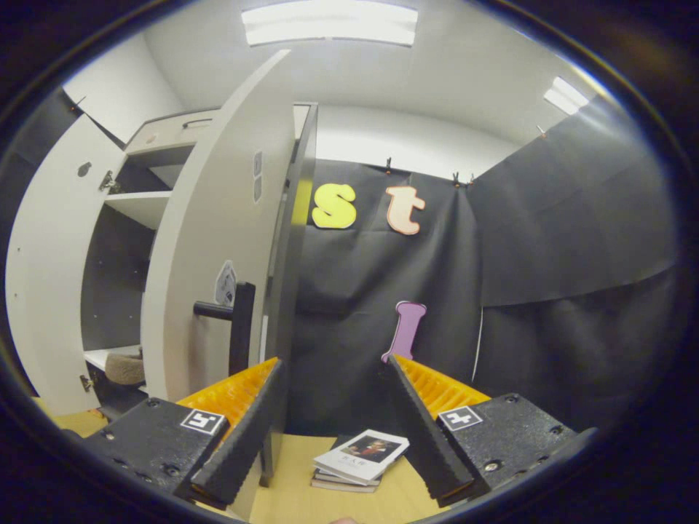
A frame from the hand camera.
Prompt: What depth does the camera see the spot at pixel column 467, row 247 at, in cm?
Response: It's about 91.5 cm away.

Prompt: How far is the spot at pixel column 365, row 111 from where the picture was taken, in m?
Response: Approximately 1.177 m.

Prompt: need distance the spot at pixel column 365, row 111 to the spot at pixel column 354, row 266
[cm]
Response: It comes to 114.3 cm.

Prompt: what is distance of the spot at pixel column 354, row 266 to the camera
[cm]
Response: Looks like 86.8 cm.

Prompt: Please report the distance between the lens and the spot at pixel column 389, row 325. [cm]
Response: Around 83.1 cm.

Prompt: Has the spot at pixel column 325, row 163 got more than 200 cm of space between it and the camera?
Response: no

